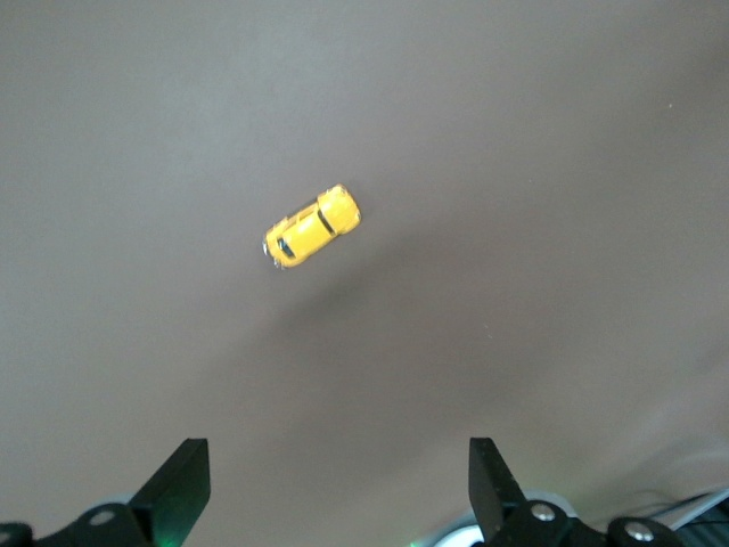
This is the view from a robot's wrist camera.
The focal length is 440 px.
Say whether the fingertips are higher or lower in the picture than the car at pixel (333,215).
Lower
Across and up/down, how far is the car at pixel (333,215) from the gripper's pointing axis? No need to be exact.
Left 3 centimeters, up 10 centimeters
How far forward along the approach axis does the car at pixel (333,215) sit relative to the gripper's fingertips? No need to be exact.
Around 30 centimeters
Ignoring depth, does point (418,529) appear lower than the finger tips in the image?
Yes
